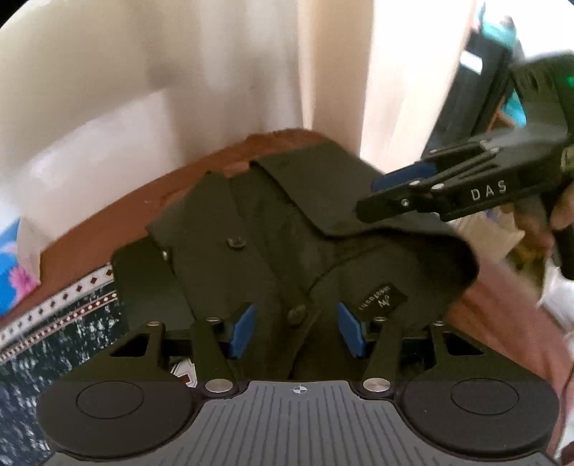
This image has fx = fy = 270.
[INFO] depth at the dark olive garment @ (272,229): 24.7 cm
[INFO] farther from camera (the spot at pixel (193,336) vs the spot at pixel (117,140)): The spot at pixel (117,140)
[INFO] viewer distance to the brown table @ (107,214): 28.6 cm
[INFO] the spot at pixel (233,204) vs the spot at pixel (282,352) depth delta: 6.1 cm
